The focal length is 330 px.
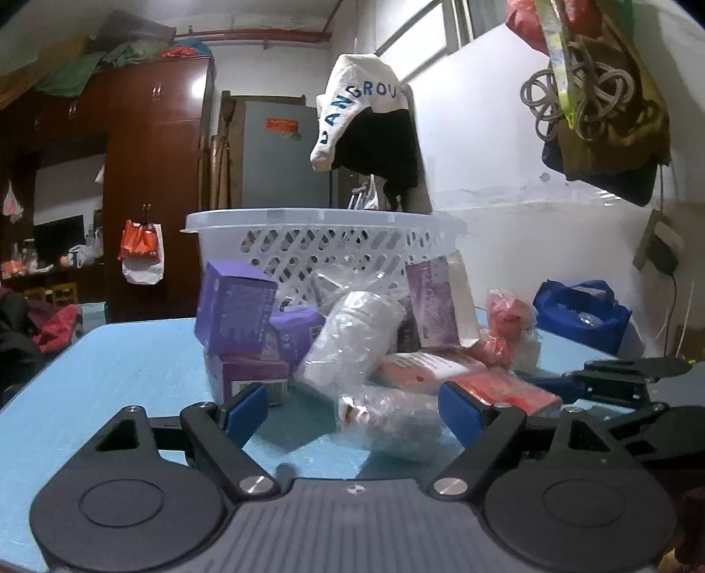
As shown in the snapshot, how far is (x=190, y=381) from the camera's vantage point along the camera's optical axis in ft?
0.769

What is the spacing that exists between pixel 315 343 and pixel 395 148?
1323mm

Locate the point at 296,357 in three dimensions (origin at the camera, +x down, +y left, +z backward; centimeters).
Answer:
(3.0, 3.9, -22.3)

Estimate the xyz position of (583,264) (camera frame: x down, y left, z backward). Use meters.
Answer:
(-0.121, -0.563, -0.655)

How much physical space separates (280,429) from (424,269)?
0.141 metres

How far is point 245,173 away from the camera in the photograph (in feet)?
7.769

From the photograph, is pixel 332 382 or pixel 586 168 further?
pixel 586 168

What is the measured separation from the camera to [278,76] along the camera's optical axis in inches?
94.65

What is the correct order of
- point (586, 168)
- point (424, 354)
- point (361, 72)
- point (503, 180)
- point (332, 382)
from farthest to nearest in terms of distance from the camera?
1. point (361, 72)
2. point (503, 180)
3. point (586, 168)
4. point (424, 354)
5. point (332, 382)

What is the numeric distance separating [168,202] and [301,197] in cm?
108.7

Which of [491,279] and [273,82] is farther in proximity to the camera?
[273,82]

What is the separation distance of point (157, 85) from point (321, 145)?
176.1cm

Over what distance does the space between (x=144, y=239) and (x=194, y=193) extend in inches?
18.93

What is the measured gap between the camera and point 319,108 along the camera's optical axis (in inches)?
52.08

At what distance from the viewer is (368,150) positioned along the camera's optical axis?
1211 millimetres

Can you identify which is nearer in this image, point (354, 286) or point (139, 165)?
point (354, 286)

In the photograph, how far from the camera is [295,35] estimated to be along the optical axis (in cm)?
222.4

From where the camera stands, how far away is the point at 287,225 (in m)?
0.246

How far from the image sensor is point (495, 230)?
0.951 metres

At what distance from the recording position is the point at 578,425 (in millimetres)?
79

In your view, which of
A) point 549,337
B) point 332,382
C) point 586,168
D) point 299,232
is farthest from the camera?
point 586,168

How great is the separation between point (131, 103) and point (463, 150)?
7.641 feet

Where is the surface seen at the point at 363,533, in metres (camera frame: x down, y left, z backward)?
(0.039, -0.002, -0.049)
